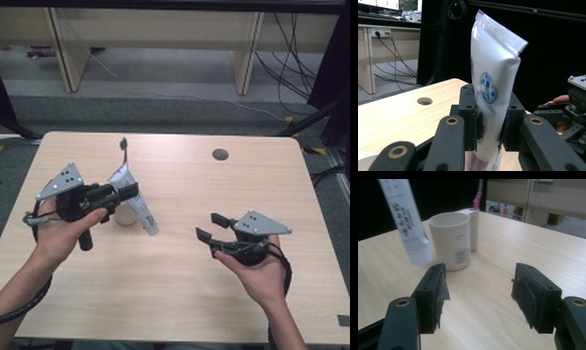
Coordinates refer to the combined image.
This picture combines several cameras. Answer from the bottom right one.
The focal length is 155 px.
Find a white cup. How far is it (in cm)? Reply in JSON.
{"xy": [451, 243], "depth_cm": 27.3}
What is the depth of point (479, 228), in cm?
48.6
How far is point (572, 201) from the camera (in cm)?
132.9
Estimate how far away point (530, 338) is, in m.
0.193
